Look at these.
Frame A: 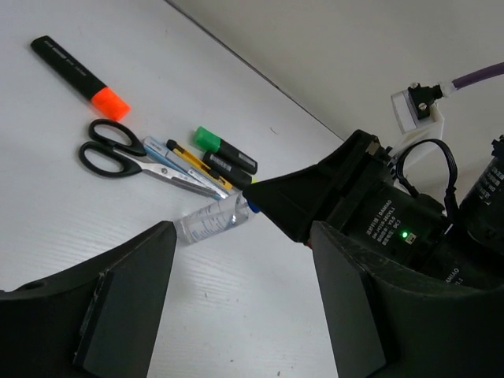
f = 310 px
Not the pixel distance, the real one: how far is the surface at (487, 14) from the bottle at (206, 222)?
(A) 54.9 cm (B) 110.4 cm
(A)

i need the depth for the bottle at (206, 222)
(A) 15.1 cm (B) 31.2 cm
(B)

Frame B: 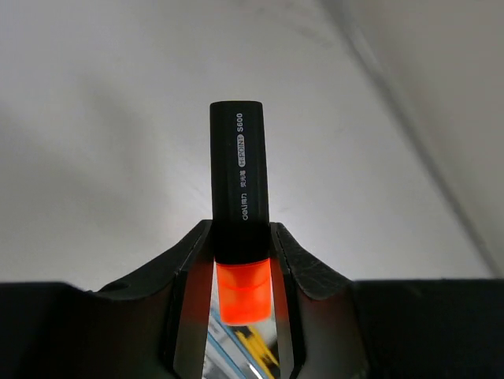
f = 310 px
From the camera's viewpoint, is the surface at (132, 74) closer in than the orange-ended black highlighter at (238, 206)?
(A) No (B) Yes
(A)

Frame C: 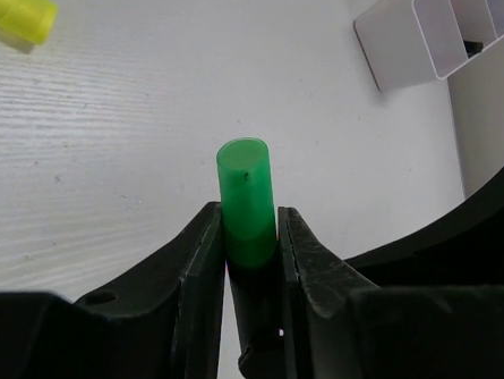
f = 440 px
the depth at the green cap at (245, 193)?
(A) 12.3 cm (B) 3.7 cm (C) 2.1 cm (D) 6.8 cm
(A)

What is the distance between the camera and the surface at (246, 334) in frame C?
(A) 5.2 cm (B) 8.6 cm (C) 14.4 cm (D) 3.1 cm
(C)

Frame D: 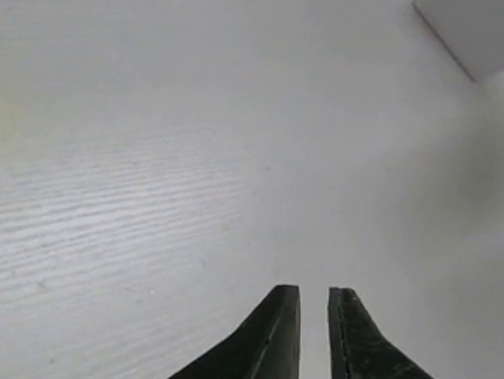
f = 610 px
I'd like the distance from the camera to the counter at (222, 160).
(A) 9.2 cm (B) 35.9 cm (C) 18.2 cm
(B)

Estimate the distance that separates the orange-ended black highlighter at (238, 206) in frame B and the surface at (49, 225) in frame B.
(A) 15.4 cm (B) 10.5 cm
(A)

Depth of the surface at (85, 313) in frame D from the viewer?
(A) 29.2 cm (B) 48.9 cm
(A)

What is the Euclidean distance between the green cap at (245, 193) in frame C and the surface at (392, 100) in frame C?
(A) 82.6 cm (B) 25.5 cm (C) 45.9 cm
(C)

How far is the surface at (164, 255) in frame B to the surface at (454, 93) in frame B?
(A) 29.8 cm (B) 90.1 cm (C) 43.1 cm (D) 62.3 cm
(A)

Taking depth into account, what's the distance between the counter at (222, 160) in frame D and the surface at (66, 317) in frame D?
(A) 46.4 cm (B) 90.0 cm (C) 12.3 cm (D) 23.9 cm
(C)

